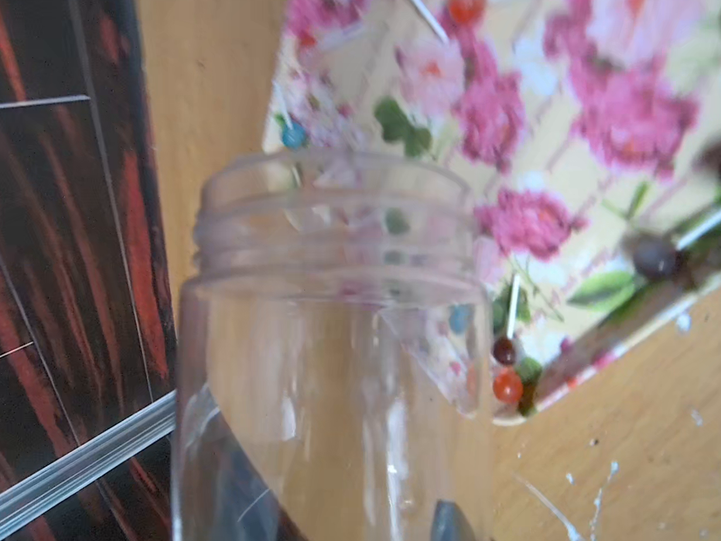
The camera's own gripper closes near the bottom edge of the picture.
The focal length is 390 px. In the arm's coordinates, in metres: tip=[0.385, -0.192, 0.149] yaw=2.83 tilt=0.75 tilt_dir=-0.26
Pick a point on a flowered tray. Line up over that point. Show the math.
Flowered tray: at (581, 102)
Where the gripper would land: (522, 305)
Error right in the picture ≈ 0.003 m
Error up in the picture ≈ 0.080 m
Picture right, in the arm's axes = (cos(yaw), sin(yaw)) = (cos(2.83), sin(2.83)) = (-0.952, 0.307)
Picture up, in the arm's axes = (-sin(yaw), cos(yaw)) = (-0.307, -0.952)
Move = error right × picture right + error up × picture up = 0.003 × (-0.952, 0.307) + 0.080 × (-0.307, -0.952) = (-0.027, -0.075) m
Target = tip + move = (0.385, -0.192) + (-0.027, -0.075) = (0.358, -0.267) m
Distance to move = √((-0.027)² + (-0.075)²) = 0.080 m
Lined up before moving (within 0.02 m)? 0.080 ≥ 0.02, so no
